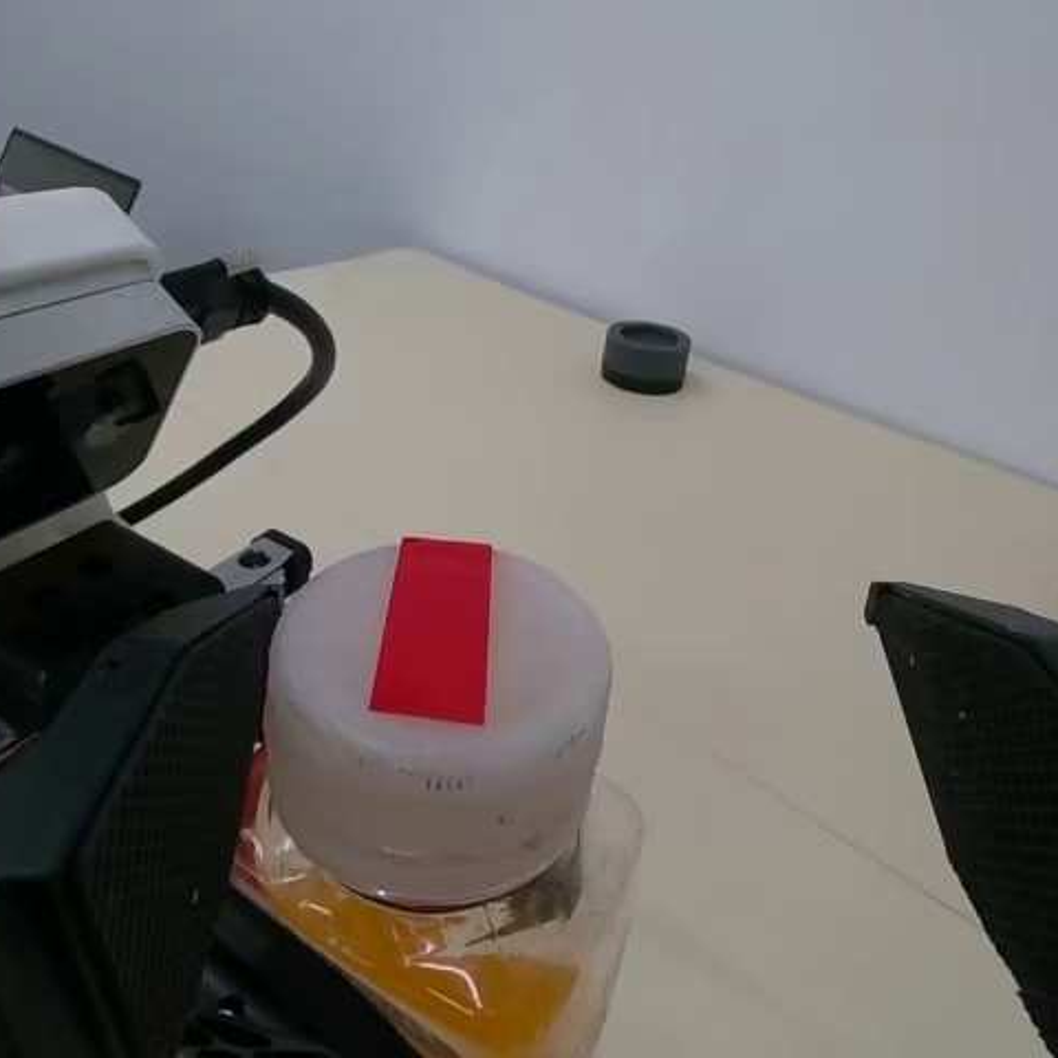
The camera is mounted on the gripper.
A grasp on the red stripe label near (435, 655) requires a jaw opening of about 1.1cm.
